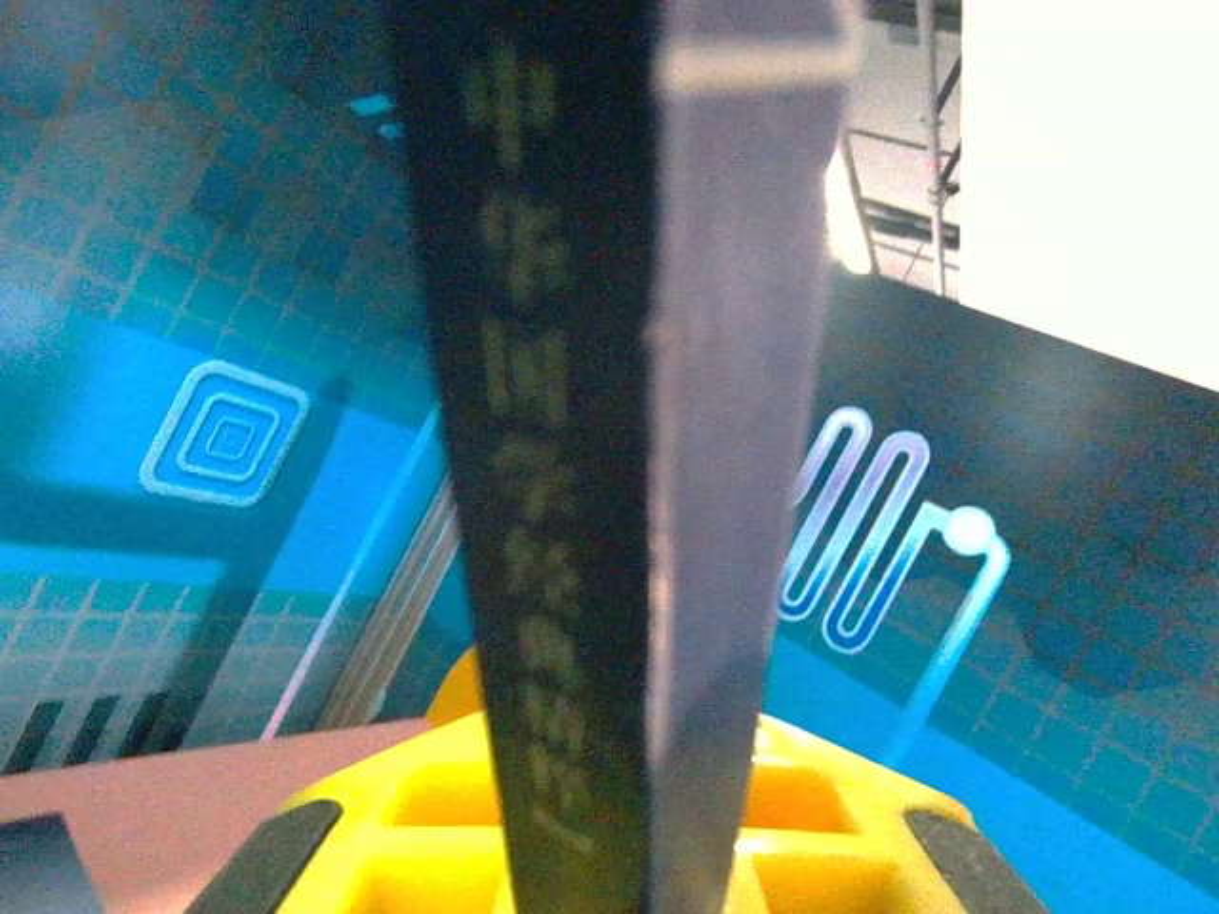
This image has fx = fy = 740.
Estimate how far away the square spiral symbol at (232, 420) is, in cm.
60.3
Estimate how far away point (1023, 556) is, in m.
0.60
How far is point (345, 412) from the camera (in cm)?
67.4
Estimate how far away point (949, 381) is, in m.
0.65
